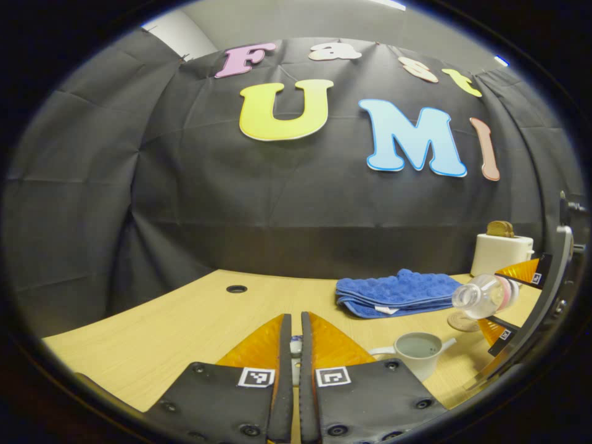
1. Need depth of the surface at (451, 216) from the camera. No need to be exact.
about 52 cm
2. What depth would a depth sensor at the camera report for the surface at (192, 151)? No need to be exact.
about 58 cm
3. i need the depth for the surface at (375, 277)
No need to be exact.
about 57 cm
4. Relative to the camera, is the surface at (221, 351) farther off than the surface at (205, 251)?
nope
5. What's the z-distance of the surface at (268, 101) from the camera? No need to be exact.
about 58 cm
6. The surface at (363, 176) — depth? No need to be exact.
about 56 cm
